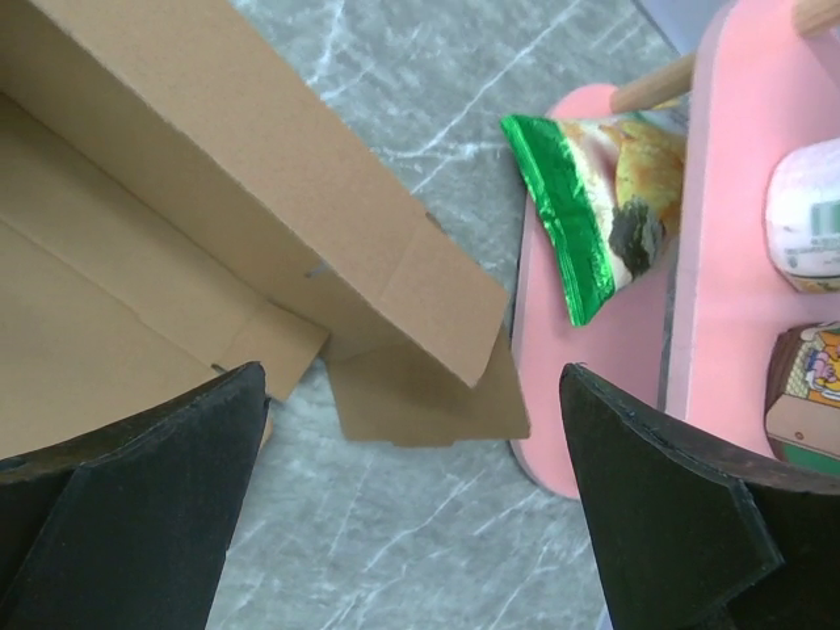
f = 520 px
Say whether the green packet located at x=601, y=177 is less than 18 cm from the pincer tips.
No.
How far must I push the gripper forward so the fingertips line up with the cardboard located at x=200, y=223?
16.1 cm.
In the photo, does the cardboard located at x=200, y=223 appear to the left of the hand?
Yes.
